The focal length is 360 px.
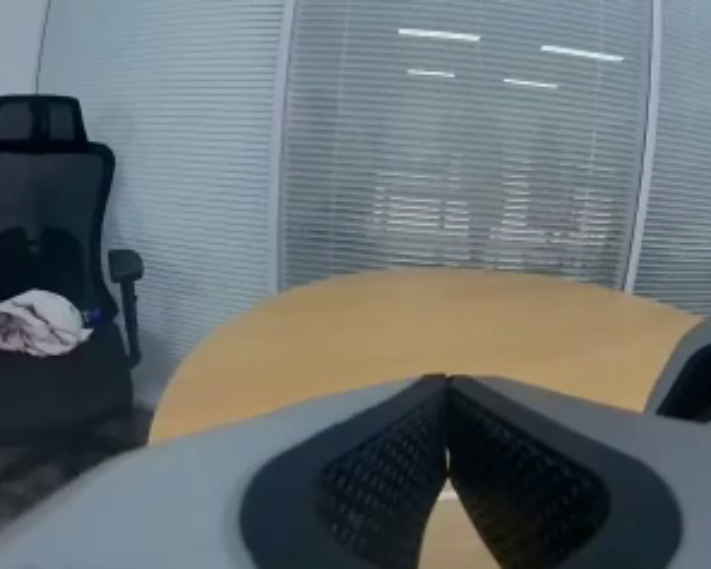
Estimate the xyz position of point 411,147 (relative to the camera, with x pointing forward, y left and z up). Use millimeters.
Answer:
(972, -152, 388)

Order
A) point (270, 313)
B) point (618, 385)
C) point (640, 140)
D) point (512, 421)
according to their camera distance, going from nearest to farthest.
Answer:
point (512, 421), point (618, 385), point (270, 313), point (640, 140)

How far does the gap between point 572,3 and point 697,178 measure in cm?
70.5

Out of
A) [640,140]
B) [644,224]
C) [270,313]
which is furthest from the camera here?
[644,224]

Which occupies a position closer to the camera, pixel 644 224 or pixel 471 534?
pixel 471 534

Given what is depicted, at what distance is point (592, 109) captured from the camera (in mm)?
815

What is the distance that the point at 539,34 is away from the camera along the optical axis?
77.8cm

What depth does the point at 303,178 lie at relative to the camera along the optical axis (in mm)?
1071

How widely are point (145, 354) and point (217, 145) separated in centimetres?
87.8

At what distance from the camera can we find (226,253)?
1.204 m

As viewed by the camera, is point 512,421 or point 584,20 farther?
point 584,20

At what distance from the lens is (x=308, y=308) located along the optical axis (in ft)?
2.352

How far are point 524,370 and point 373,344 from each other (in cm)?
23.5

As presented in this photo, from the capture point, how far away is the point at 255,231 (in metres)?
1.158

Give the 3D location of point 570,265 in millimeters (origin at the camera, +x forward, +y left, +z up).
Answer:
(985, -650, 37)

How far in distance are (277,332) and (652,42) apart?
127.3 centimetres

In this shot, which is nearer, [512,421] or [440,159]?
[512,421]

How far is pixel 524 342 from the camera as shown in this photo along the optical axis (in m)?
0.576

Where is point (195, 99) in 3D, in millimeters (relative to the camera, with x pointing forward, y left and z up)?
(1059, 538, 562)

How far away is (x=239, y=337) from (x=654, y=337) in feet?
2.404

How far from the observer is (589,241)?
94.8cm

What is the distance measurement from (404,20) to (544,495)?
1.119 metres

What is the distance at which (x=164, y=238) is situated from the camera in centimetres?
124.1
